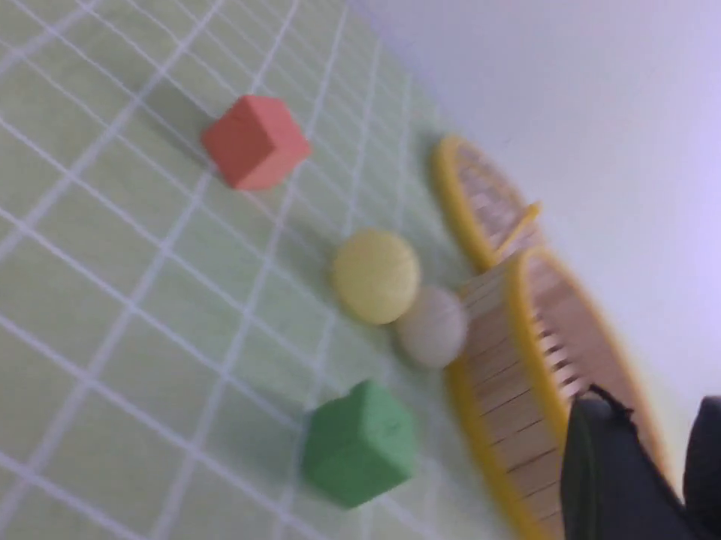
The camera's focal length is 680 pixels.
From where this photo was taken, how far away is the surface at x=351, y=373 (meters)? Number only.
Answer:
0.355
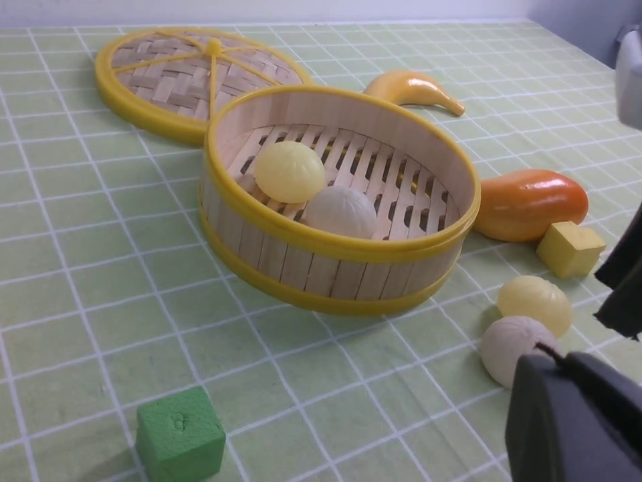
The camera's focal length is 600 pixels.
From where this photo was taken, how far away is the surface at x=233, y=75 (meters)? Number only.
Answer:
0.602
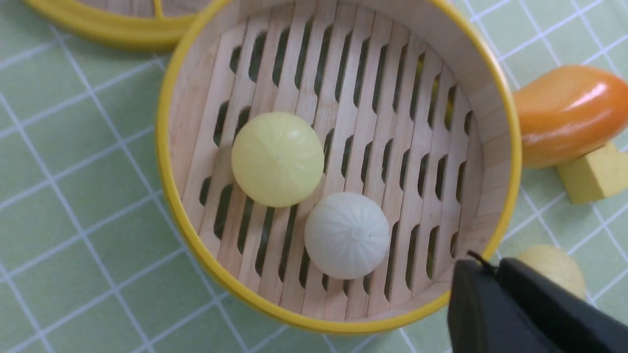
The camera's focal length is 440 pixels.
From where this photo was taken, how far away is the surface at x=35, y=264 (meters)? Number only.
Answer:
0.271
